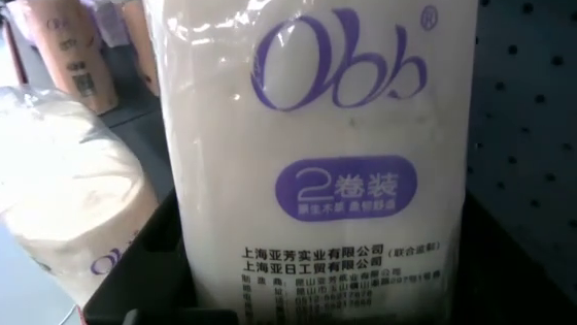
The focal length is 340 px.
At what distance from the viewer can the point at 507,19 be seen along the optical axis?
0.750 ft

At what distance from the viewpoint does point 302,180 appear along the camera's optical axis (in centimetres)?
6.8

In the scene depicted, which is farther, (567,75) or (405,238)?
(567,75)

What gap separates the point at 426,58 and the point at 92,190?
0.567ft

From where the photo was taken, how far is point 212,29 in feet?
0.204

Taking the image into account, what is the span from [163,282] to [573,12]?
26.6 cm

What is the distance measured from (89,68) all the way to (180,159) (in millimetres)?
518

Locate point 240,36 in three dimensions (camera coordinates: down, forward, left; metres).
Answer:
(-0.023, 0.062, 0.009)

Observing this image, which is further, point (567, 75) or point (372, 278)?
point (567, 75)

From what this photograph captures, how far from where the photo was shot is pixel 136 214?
0.609ft

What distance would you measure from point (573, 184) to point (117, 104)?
60.9cm

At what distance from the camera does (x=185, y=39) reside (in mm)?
64

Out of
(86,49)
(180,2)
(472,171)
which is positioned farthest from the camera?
(86,49)

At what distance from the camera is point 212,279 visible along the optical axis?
3.05 inches

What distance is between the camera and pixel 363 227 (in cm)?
7.2

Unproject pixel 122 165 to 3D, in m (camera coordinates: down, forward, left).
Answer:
(0.002, 0.193, 0.096)

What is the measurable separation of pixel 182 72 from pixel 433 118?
0.166 ft

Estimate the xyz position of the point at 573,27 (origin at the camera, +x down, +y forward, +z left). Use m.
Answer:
(-0.083, 0.207, -0.175)

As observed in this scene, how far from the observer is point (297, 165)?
0.067m

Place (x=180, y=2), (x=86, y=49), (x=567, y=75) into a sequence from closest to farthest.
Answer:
(x=180, y=2), (x=567, y=75), (x=86, y=49)

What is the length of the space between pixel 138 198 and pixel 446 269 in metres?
0.162

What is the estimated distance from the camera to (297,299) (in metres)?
0.076

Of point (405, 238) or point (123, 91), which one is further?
point (123, 91)
